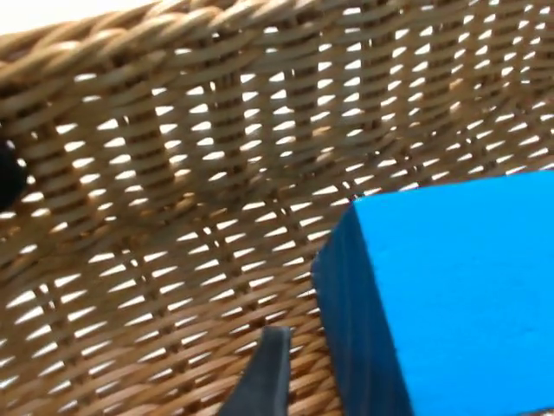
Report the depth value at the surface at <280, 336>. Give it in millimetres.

Roughly 109 mm.

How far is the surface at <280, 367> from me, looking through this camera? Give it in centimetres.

Close to 9.5 cm.

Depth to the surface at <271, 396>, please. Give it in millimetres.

Maybe 87 mm.

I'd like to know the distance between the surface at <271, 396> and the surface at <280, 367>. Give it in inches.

~0.3 in

